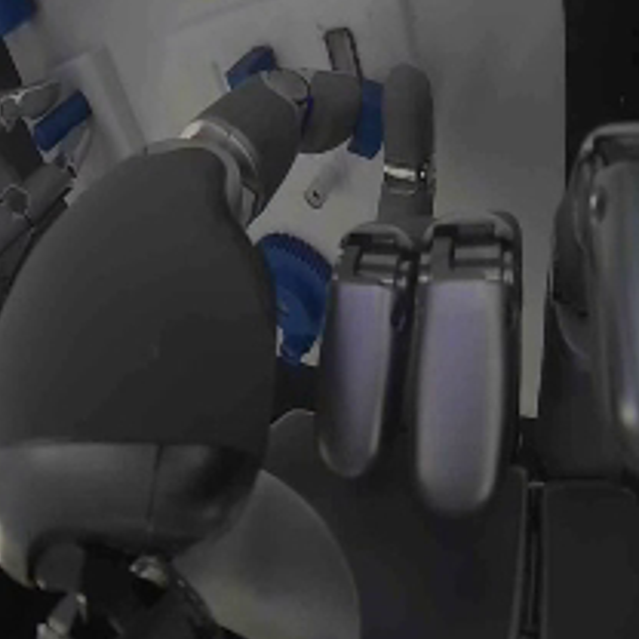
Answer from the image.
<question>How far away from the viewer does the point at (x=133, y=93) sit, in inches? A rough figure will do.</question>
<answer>8in</answer>
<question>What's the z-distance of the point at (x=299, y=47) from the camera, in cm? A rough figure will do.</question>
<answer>14cm</answer>
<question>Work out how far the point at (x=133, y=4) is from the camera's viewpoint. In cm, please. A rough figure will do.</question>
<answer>17cm</answer>
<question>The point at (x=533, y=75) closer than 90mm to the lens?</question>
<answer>nope</answer>
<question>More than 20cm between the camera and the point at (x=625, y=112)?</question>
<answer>nope</answer>
